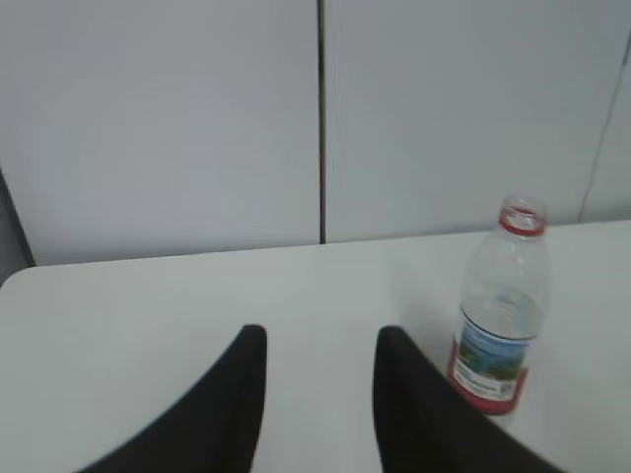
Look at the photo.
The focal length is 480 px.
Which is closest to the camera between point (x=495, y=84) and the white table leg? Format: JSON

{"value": null}

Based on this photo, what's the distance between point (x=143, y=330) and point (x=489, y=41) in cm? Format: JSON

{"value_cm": 51.8}

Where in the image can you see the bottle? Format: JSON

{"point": [497, 315]}

